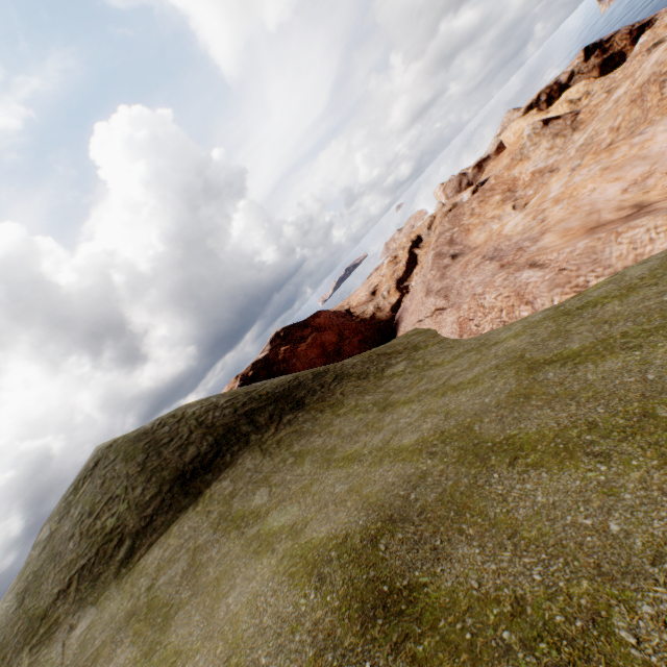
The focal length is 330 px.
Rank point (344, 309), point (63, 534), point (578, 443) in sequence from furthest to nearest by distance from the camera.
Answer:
point (344, 309)
point (63, 534)
point (578, 443)

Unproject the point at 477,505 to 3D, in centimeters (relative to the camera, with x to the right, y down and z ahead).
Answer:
(221, 264, 511)

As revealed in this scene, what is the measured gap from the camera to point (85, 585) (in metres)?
12.4

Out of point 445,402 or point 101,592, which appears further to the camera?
point 101,592

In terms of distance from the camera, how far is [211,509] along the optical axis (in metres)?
12.6

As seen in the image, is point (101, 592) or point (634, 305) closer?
point (634, 305)

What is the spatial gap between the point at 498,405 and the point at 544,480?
2611mm

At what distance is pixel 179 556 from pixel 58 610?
5569 mm

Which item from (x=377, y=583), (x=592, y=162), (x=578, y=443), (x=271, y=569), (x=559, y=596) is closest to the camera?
(x=559, y=596)

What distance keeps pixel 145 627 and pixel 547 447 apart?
10855mm

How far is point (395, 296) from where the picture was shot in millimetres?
43750

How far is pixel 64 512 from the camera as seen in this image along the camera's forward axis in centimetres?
1659

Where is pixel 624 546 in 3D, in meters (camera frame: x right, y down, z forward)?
(2.96, 2.17, 3.39)

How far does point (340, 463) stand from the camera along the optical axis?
1041 centimetres

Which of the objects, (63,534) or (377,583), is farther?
(63,534)

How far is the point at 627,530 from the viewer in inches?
138

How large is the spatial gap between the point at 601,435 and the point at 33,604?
774 inches

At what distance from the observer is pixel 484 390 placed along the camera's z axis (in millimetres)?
8453

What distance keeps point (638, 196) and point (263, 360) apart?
27.6m

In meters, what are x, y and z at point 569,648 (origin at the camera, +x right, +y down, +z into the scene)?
(2.05, 2.73, 2.89)

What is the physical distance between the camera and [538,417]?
20.4 ft

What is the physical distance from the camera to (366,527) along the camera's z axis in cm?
571

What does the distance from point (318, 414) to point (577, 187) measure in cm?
1823
